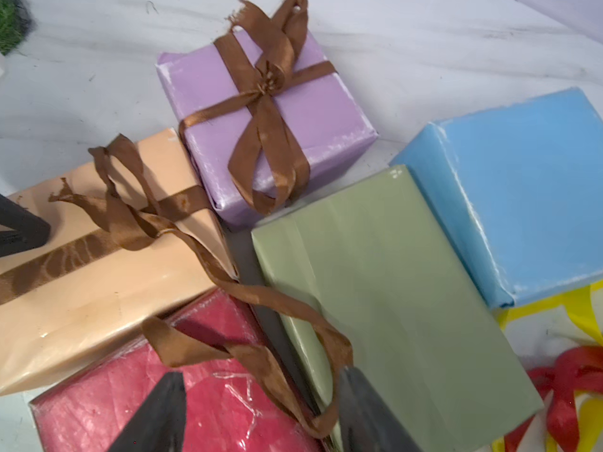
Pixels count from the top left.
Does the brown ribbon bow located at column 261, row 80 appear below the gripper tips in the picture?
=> No.
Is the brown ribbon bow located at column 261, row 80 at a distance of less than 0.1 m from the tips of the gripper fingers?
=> no
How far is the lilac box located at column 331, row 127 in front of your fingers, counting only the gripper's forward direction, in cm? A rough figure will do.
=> The along-axis distance from the fingertips to the lilac box located at column 331, row 127 works out to 18 cm.
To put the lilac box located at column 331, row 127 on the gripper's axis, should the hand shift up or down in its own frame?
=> To aim directly at the lilac box located at column 331, row 127, the end effector must shift, in its own frame, up.
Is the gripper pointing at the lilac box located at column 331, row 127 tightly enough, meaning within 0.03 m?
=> no
